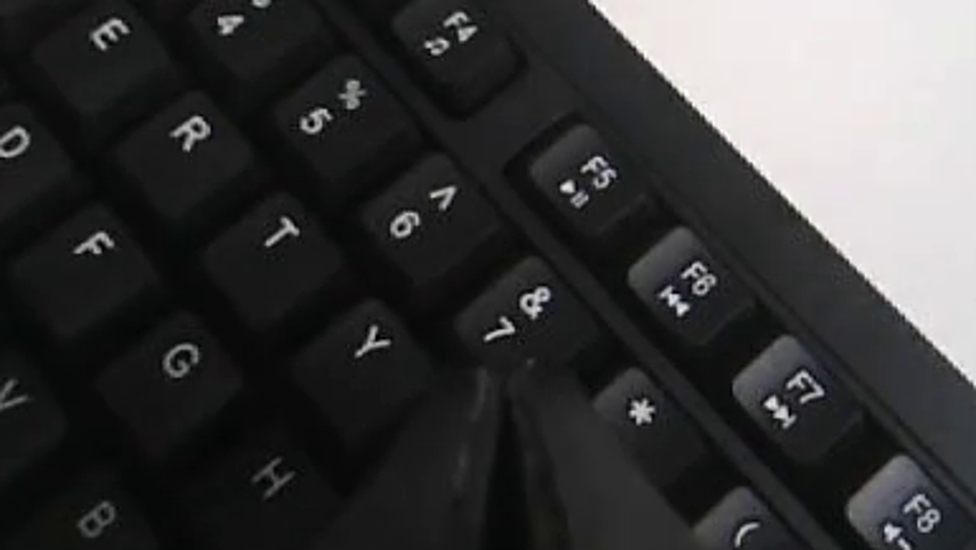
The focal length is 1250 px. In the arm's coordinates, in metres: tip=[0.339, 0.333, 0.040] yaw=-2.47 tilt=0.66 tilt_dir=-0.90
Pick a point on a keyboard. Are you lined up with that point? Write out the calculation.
Keyboard: at (140, 120)
Going straight down, the gripper lands at: (490, 535)
Gap right in the picture ≈ -0.048 m
Gap up in the picture ≈ 0.054 m
Picture right, in the arm's axes = (cos(yaw), sin(yaw)) = (cos(-2.47), sin(-2.47)) = (-0.783, -0.622)
Picture up, in the arm's axes = (-sin(yaw), cos(yaw)) = (0.622, -0.783)
Move = gap right × picture right + gap up × picture up = -0.048 × (-0.783, -0.622) + 0.054 × (0.622, -0.783) = (0.071, -0.012) m
Goal = tip + move = (0.339, 0.333) + (0.071, -0.012) = (0.410, 0.321) m
Length of the move = √(0.071² + (-0.012)²) = 0.072 m
Lined up (within 0.02 m)? 0.072 ≥ 0.02, so no
